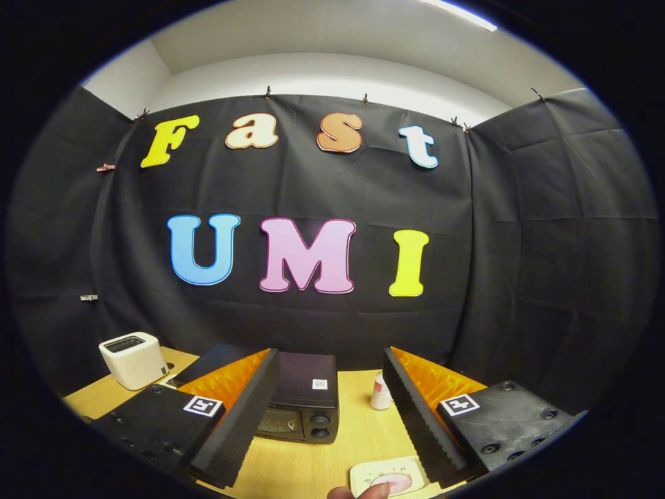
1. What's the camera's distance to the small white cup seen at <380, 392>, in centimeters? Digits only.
46.7
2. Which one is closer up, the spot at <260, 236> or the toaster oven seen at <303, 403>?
toaster oven seen at <303, 403>
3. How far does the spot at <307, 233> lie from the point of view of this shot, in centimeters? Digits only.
84.2
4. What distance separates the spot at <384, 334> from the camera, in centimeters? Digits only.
85.9
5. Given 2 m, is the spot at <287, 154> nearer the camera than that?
yes
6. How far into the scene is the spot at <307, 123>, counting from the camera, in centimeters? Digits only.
86.3
